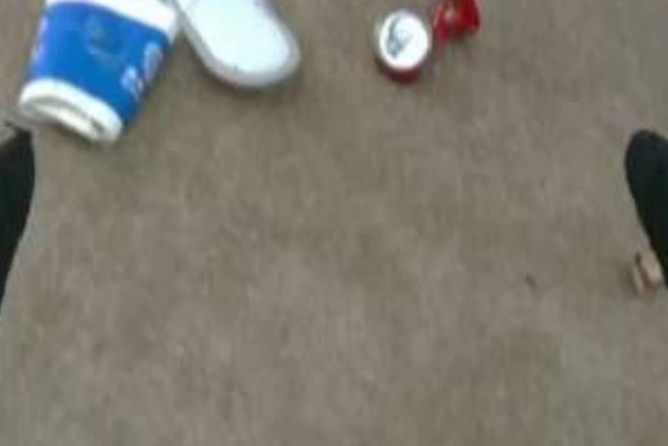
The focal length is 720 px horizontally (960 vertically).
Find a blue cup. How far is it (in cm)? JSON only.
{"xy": [106, 36], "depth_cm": 59.1}
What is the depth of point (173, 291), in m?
0.50
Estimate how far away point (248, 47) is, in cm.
61.0
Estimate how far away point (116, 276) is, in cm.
49.7
